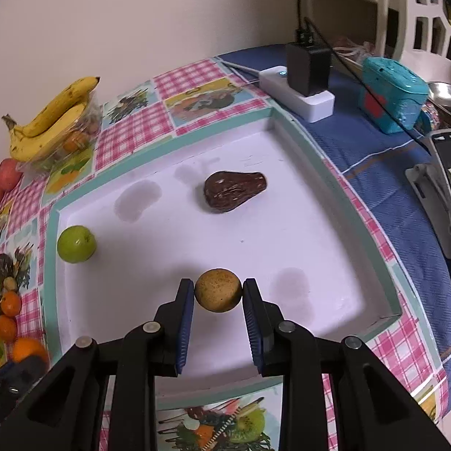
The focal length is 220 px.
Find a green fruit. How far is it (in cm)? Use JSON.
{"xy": [75, 244], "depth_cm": 18.5}
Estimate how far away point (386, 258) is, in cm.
15.0
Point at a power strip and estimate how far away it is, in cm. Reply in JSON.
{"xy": [314, 108], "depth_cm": 21.9}
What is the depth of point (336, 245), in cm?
16.3
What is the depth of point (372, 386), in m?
0.046
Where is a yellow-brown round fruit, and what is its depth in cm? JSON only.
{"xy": [217, 289], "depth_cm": 11.4}
